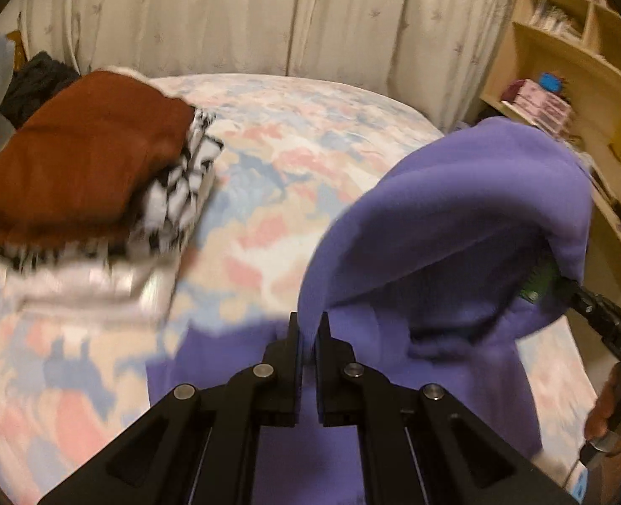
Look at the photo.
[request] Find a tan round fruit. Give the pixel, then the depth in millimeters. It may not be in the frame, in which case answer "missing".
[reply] missing
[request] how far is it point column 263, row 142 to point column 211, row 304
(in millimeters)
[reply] A string stretched from point column 263, row 142 to point column 211, row 304 would measure 385 mm.
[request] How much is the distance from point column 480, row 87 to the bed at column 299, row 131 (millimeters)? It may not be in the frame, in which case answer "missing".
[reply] Point column 480, row 87 and the bed at column 299, row 131 sit about 1171 mm from each other.
